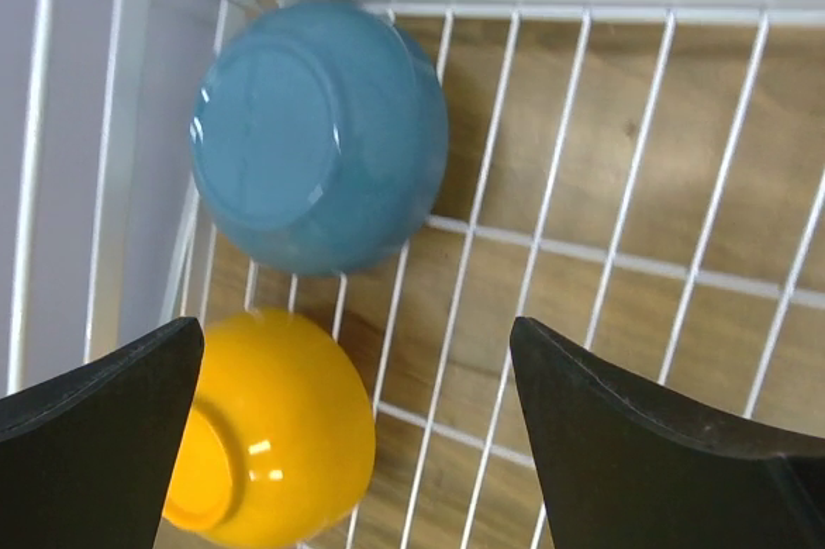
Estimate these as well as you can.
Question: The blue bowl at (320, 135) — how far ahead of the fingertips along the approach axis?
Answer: approximately 3.0in

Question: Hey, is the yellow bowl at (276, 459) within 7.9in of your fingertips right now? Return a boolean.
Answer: true

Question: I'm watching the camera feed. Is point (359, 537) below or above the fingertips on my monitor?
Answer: below

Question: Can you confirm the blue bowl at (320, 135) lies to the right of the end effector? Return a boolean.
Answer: false

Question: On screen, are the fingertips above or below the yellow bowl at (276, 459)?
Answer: above

